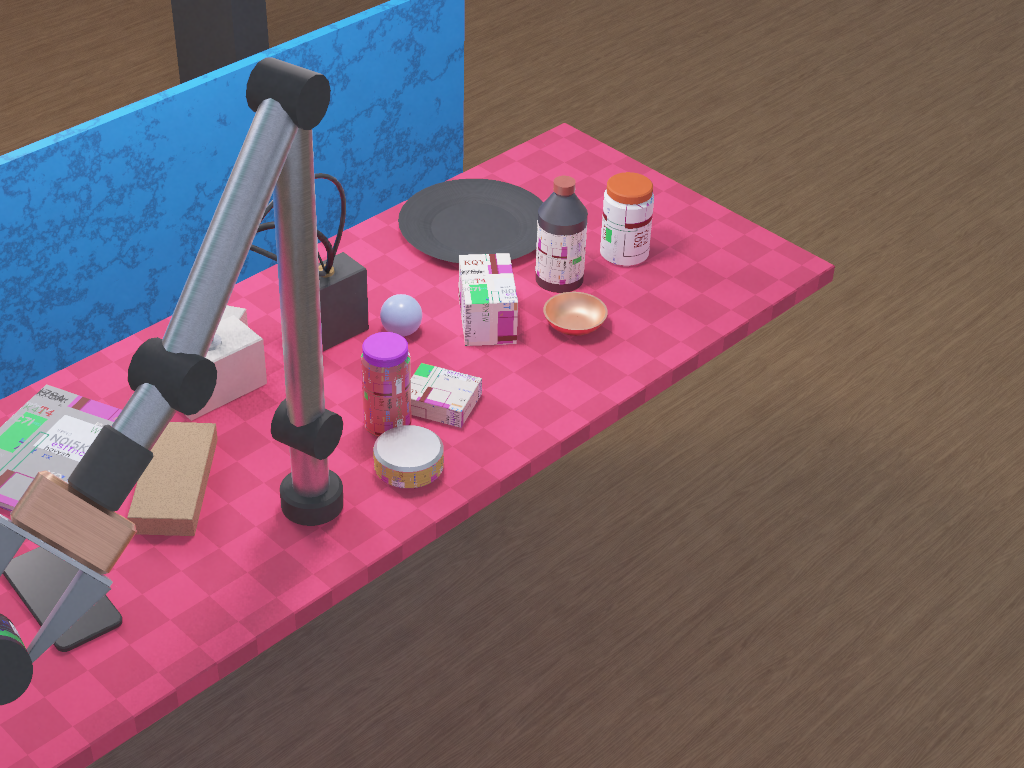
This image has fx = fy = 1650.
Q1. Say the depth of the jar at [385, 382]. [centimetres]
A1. 200 cm

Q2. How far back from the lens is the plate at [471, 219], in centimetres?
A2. 244 cm

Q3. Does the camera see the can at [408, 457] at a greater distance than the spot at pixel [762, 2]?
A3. no

